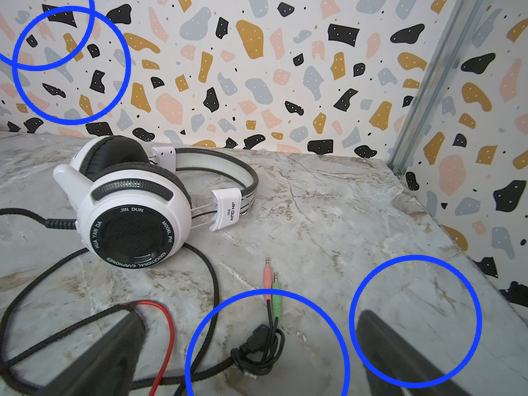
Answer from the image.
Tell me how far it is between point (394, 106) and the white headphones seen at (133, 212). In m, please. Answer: 0.495
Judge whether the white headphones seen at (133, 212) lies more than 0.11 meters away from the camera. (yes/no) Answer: Yes
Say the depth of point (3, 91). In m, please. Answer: 0.429
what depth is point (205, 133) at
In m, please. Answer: 0.488
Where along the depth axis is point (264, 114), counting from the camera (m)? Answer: 0.466
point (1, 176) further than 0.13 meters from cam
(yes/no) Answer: Yes
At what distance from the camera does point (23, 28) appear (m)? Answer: 0.374
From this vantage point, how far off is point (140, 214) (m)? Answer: 0.179
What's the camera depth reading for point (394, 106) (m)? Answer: 0.459
